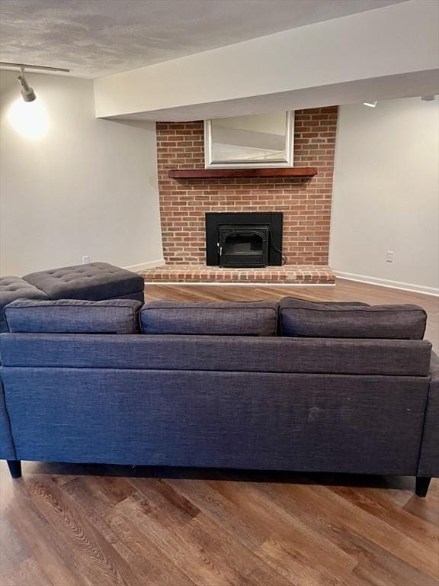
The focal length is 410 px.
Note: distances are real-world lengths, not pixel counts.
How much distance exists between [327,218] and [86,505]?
4.53m

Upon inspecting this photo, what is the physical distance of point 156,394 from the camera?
173cm

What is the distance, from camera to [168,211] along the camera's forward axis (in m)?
5.62

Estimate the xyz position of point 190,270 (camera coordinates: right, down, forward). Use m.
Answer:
(-0.38, -0.29, 5.38)

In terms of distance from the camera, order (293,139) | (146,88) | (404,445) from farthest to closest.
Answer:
(293,139) > (146,88) > (404,445)

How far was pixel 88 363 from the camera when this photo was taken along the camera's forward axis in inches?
68.5

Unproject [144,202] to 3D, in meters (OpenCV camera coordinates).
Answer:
(-1.00, -1.20, 5.45)

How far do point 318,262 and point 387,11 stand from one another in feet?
10.6

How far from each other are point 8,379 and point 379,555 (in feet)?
5.43

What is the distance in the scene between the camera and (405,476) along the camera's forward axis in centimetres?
190

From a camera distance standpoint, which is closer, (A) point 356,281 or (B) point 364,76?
(B) point 364,76

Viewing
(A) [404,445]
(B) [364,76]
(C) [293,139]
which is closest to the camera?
(A) [404,445]

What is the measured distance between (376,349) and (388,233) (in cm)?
376

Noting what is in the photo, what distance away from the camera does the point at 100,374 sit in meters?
1.73

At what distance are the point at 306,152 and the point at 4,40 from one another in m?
3.44

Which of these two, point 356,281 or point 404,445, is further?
point 356,281

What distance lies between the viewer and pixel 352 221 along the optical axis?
5.24 m

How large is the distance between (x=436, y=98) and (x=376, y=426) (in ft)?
13.2

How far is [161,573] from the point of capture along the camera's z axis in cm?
148

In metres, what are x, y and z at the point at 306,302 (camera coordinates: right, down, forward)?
(0.38, 0.04, 1.81)

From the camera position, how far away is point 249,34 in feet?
10.2

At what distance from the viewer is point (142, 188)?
5383mm

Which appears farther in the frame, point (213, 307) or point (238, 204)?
point (238, 204)
